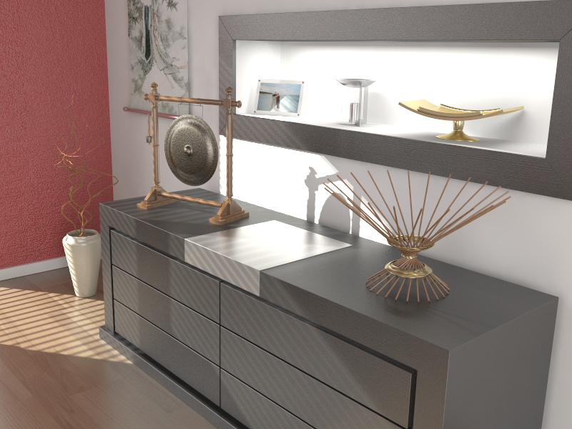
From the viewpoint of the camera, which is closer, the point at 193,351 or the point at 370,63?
the point at 193,351

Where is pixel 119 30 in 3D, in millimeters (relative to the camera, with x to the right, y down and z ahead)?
(-903, -996, 3402)

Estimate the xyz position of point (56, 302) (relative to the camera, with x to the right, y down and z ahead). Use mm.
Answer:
(-1137, 434, 3129)

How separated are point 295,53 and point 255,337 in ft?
4.52

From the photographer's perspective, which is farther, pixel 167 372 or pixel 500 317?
pixel 167 372

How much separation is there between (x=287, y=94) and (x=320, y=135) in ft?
1.31

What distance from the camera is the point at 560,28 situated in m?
1.64

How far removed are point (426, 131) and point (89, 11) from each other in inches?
83.7

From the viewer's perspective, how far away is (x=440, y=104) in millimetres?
2178

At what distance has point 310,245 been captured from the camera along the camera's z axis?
2096 millimetres

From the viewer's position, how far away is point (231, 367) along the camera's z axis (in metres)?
2.04

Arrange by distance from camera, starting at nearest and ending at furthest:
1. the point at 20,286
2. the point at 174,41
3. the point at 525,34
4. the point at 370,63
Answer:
the point at 525,34
the point at 370,63
the point at 174,41
the point at 20,286

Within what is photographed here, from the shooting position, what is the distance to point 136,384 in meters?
2.39

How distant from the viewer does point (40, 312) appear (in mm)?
3007

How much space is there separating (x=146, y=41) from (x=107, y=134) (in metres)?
0.71

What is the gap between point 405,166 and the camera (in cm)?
207

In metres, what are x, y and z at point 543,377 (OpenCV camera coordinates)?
(0.70, 0.44, 1.74)

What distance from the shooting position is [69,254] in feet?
10.2

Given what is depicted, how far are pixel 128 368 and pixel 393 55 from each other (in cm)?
159

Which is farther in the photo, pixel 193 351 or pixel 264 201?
pixel 264 201

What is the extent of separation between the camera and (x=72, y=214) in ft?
11.8

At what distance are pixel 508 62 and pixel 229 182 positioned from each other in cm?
104

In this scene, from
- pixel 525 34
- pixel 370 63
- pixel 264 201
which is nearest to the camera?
pixel 525 34
